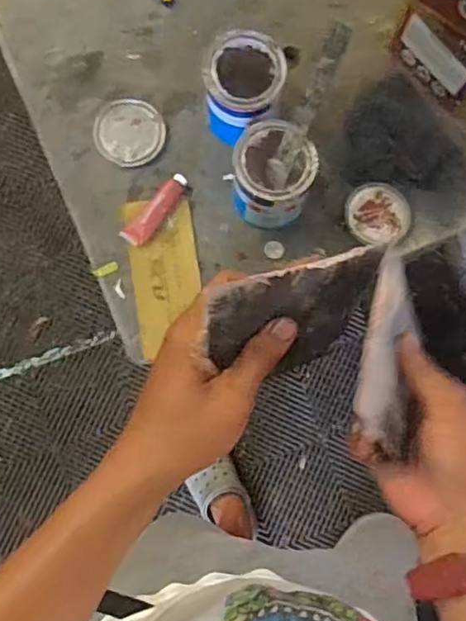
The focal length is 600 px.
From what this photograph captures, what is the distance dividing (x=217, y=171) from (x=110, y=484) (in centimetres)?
61.5

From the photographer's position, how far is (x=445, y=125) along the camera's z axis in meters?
0.897

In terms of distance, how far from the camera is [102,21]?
0.917 metres

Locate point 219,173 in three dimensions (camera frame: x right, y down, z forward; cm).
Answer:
(-1.9, -19.6, 89.0)

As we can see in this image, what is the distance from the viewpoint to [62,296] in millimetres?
1506

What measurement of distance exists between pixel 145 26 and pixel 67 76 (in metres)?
0.140

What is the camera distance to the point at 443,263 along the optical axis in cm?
161.2

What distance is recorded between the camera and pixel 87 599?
13.85 inches

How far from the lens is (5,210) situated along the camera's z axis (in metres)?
1.539

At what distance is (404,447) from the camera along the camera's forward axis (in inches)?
15.95

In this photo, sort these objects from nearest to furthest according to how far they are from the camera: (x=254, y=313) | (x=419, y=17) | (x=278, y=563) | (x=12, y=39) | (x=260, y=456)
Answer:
1. (x=254, y=313)
2. (x=278, y=563)
3. (x=419, y=17)
4. (x=12, y=39)
5. (x=260, y=456)

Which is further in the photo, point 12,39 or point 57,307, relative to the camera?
point 57,307

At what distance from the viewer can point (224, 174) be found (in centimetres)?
88.0

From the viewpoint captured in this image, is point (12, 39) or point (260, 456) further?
point (260, 456)

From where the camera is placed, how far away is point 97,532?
13.87 inches

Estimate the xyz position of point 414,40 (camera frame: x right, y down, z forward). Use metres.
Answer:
(0.255, -0.377, 0.859)

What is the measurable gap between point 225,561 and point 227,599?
25.8 cm

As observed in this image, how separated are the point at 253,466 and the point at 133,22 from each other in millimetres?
974

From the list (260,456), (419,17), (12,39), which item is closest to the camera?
(419,17)

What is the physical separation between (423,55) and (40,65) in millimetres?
544

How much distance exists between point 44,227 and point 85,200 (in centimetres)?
68.0

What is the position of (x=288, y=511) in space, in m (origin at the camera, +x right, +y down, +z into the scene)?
(0.135, 0.486, 1.427)

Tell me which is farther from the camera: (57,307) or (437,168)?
(57,307)
